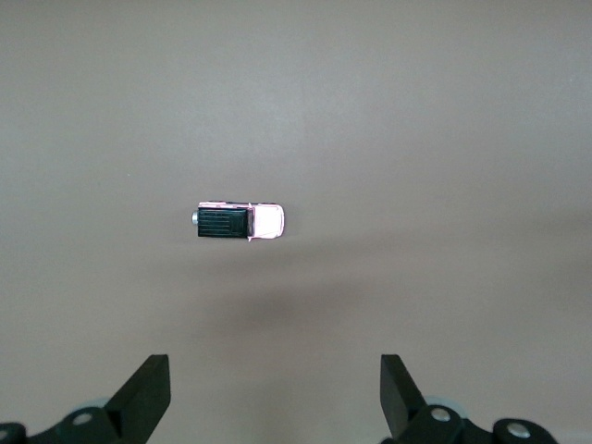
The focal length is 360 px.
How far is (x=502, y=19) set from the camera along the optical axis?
520mm

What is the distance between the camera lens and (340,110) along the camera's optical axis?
53.2 centimetres

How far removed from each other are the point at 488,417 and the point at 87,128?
803mm

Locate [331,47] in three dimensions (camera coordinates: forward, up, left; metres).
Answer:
(0.518, 0.259, -0.047)

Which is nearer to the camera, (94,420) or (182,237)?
(94,420)

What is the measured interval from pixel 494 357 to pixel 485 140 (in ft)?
1.184

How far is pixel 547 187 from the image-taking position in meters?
0.561

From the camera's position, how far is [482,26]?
20.50 inches

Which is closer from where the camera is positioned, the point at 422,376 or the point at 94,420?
the point at 94,420

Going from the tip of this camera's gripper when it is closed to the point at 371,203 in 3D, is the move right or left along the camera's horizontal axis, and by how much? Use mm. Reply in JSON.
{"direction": "right", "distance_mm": 122}

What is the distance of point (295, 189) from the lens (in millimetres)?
548

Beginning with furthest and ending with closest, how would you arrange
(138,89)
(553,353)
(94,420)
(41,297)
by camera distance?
(553,353) → (41,297) → (138,89) → (94,420)

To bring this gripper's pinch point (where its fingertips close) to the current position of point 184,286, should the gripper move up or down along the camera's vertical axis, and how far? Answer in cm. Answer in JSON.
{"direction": "down", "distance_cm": 3.3}

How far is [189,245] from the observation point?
0.555 m

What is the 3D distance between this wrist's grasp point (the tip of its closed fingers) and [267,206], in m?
0.376

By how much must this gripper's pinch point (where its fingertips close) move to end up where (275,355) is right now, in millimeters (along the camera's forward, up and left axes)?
(423, -150, 29)

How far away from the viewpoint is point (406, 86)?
20.85 inches

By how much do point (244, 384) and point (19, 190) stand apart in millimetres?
460

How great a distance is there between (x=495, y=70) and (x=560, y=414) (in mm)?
591

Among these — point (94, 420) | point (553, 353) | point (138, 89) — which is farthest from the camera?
point (553, 353)

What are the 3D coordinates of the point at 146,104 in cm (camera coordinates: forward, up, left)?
(52.0, 17.8, 22.2)

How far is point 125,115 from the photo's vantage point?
522 millimetres

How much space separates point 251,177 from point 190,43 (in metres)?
0.208

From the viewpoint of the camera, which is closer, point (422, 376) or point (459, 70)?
point (459, 70)

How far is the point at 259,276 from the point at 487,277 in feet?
1.208

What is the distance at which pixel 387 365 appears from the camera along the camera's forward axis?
0.152 m

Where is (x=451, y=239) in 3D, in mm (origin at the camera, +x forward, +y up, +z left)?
(568, -21, -243)
